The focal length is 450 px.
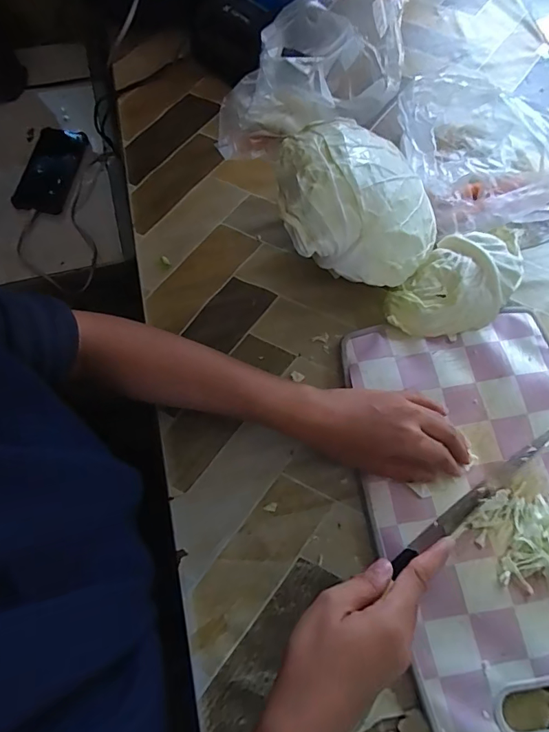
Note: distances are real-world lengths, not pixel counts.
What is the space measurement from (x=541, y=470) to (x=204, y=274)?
36.6cm

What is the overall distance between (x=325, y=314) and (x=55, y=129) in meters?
0.611

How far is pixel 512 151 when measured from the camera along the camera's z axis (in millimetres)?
540

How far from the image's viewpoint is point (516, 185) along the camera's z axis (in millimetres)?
481

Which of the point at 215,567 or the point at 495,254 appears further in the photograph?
the point at 495,254

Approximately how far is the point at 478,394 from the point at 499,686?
225 millimetres

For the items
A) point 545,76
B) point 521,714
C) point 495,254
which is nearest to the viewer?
point 521,714

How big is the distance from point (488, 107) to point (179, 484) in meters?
0.554

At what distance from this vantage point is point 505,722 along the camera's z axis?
0.359 meters

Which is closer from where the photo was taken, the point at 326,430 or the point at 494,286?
the point at 326,430

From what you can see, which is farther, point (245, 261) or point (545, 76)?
point (545, 76)

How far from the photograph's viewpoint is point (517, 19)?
64.5 centimetres

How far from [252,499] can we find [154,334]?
0.546 feet

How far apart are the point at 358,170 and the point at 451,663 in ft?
1.285

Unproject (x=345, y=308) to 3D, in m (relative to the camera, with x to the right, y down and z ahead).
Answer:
(0.070, -0.060, 0.458)

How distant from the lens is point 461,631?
14.84 inches

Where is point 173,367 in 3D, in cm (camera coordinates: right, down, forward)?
(-8.3, 0.0, 36.5)

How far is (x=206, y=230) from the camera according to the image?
49.1 cm

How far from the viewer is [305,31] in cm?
39.4

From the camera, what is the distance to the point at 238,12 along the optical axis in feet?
1.686

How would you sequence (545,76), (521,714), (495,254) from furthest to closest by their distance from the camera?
(545,76) → (495,254) → (521,714)

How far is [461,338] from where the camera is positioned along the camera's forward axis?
1.478ft

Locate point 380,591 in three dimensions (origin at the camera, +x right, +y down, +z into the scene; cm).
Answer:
(7.0, 15.1, 32.3)
